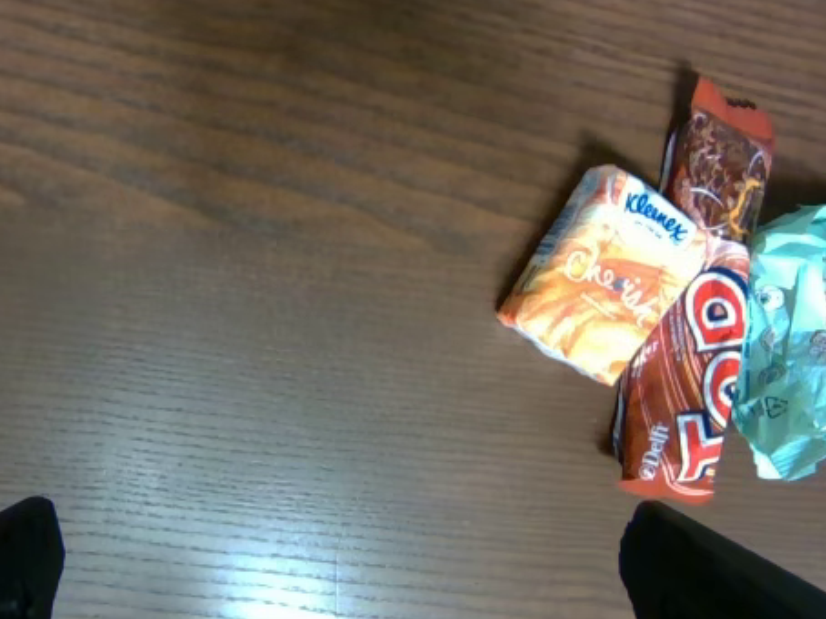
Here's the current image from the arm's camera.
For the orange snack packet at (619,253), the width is 0.055 m.
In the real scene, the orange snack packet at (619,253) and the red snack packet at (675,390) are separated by 0.067 m, point to point.
